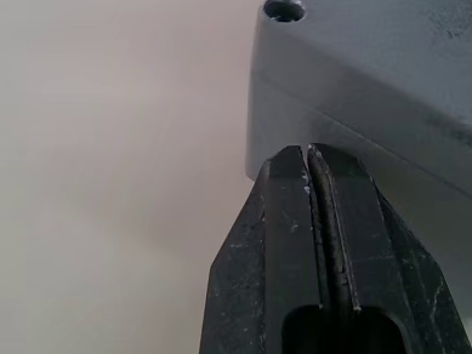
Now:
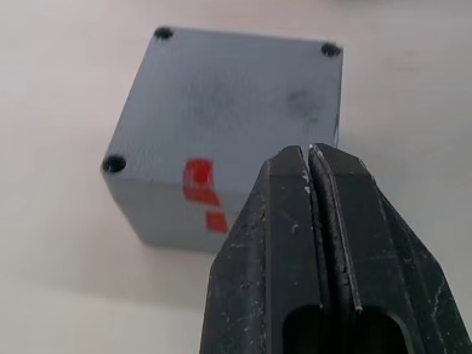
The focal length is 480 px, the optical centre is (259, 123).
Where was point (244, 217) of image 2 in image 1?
on the gripper
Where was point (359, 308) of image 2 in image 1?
on the gripper
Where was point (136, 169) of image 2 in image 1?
moved
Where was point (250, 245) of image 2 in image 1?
on the gripper
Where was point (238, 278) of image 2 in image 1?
on the gripper
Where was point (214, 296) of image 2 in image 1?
on the gripper
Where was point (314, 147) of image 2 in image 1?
on the gripper
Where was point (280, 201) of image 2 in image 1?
on the gripper
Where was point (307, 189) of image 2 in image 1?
on the gripper
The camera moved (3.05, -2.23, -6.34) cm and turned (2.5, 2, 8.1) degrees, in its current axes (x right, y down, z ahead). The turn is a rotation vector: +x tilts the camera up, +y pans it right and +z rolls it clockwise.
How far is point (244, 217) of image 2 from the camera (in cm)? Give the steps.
In image 1: it moves with the camera, so can't triangulate
Depth by eye ≈ 7.5 cm
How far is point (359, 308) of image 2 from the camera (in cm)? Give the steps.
In image 1: it moves with the camera, so can't triangulate
Depth by eye ≈ 5.7 cm
